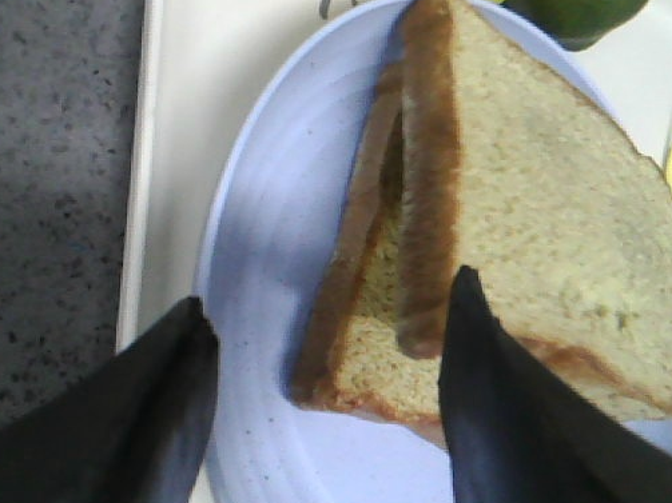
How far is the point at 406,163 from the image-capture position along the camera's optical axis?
7.06 inches

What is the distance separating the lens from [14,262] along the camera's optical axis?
16.1 cm

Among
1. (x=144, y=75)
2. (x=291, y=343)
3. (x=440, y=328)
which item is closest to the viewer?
(x=440, y=328)

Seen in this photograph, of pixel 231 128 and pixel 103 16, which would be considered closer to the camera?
pixel 103 16

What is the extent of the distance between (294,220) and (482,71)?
71 millimetres

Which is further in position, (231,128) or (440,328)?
(231,128)

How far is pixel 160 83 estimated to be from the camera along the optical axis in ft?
0.60

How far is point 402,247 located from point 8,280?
96 millimetres

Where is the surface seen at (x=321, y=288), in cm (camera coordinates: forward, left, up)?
(19.6, 0.4, -1.1)

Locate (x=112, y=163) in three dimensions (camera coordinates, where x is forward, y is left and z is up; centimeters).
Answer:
(17.6, 6.0, 2.4)

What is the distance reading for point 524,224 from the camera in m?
0.18

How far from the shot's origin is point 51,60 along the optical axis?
0.17 meters

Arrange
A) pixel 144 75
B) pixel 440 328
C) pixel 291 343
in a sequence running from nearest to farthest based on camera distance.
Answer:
pixel 440 328 < pixel 144 75 < pixel 291 343

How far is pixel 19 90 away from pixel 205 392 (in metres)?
0.10

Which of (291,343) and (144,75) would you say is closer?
(144,75)

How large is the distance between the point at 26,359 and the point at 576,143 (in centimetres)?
17.2

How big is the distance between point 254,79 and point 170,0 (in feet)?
0.11

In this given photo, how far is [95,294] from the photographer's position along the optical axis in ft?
0.56

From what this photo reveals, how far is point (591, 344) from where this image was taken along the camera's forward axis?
0.18 m

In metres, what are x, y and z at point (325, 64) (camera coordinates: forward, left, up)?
(0.199, 0.003, 0.058)

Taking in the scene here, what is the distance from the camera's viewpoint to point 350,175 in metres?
0.21

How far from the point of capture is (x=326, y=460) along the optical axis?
202 millimetres
